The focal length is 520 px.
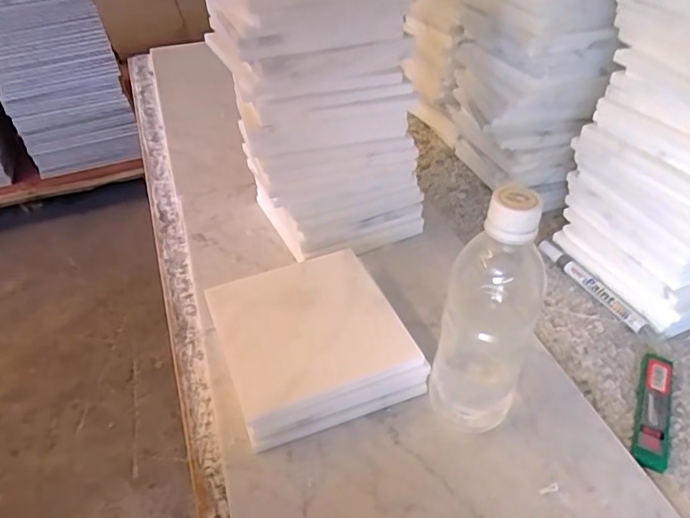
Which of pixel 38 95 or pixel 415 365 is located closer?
pixel 415 365

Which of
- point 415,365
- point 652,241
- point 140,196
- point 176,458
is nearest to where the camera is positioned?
point 415,365

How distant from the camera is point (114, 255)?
73.35 inches

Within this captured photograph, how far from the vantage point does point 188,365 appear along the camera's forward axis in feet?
1.608

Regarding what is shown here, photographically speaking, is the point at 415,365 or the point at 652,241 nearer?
the point at 415,365

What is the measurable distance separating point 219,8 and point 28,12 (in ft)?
5.198

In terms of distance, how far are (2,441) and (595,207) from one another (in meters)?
1.450

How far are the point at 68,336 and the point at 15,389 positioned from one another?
21.9 cm

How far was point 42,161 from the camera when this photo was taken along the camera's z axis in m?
1.982

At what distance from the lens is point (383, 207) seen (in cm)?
57.9

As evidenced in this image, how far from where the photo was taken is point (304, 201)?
0.535 m

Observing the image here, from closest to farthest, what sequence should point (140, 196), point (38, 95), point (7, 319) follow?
1. point (7, 319)
2. point (38, 95)
3. point (140, 196)

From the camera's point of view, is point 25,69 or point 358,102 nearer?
point 358,102

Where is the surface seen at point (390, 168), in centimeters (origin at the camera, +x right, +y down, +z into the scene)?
(4.6, -9.1, 53.0)

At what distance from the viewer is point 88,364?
4.963 feet

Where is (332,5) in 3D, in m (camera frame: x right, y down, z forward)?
(-0.010, -0.208, 0.429)

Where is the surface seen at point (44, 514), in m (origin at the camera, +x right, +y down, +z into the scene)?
(-0.680, 0.578, 1.180)

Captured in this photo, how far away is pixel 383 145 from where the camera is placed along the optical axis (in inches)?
20.07

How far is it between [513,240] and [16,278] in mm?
1892

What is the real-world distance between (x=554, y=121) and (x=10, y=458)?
1407 mm

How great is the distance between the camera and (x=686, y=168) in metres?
0.429

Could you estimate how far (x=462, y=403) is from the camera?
411mm

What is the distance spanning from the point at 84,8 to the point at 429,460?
75.99 inches
